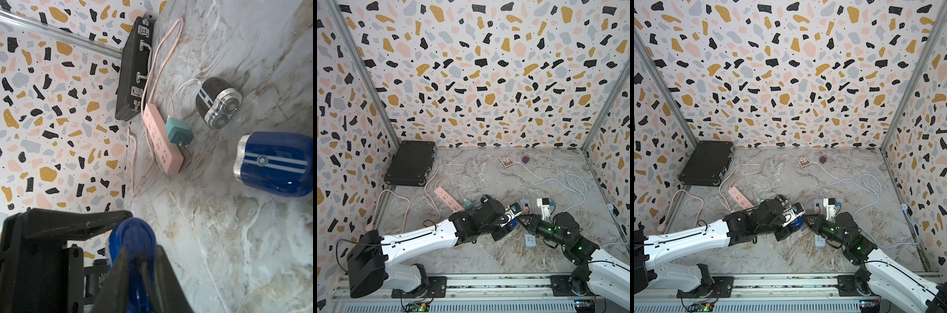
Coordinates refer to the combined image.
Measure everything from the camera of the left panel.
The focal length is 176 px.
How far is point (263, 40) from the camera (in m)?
0.218
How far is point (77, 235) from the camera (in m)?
0.148
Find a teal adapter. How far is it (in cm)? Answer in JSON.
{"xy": [178, 133], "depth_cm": 31.7}
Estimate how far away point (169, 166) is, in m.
0.343
